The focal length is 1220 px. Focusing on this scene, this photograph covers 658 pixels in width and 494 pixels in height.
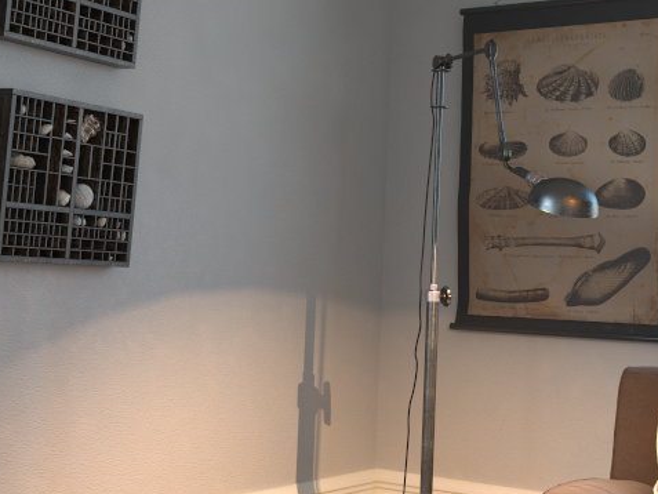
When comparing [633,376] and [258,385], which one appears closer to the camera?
[633,376]

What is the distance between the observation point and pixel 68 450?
319 centimetres

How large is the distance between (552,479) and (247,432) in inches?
41.4

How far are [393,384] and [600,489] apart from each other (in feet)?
4.91

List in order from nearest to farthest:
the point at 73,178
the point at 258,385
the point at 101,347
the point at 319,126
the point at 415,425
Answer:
the point at 73,178
the point at 101,347
the point at 258,385
the point at 319,126
the point at 415,425

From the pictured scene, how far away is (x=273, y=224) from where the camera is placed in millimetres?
3931

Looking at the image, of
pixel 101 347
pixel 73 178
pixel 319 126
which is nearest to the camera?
pixel 73 178

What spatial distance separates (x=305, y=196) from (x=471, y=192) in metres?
0.61

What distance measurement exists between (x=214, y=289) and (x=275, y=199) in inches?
16.3

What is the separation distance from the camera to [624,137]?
3996 mm

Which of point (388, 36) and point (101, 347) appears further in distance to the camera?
point (388, 36)

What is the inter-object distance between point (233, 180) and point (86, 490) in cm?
104

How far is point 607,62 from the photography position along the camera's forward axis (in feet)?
13.2

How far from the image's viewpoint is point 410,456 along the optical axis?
442cm

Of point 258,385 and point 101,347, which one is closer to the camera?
point 101,347

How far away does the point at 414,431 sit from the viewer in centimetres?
441

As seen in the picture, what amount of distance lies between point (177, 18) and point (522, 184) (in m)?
1.36

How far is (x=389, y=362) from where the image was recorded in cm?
448

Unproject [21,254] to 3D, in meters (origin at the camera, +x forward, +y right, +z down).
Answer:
(2.98, -0.75, 0.02)

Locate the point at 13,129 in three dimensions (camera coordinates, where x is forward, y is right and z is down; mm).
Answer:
(2896, -756, -282)

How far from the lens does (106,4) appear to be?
3.18 m

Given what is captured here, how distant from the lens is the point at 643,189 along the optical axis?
13.0 ft

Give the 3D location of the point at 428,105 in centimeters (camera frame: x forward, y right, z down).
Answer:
(444, 36, -51)
